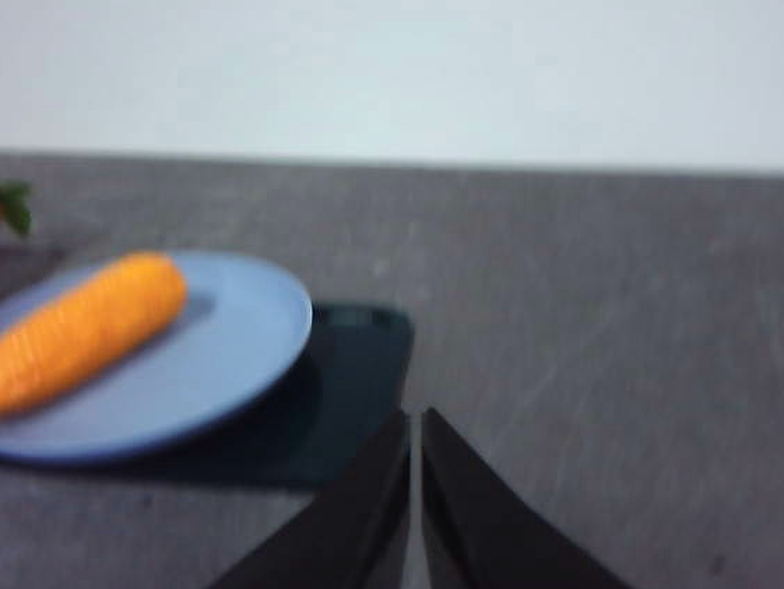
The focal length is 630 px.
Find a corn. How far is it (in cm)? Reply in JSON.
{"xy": [77, 332], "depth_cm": 33.8}
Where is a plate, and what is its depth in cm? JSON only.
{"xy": [232, 349], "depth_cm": 38.6}
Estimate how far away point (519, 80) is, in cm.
67.8
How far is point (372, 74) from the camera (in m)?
0.691
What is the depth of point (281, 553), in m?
0.073
